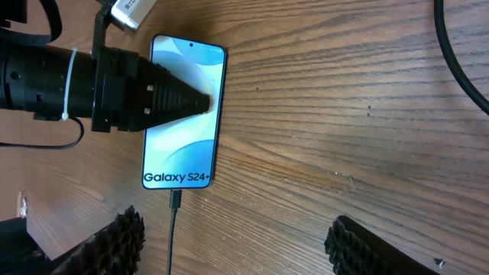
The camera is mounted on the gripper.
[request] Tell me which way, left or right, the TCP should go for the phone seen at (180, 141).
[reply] left
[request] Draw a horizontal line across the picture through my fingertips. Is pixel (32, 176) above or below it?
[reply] above
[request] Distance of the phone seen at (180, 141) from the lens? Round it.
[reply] 10 inches
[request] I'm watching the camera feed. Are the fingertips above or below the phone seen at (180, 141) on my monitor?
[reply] below
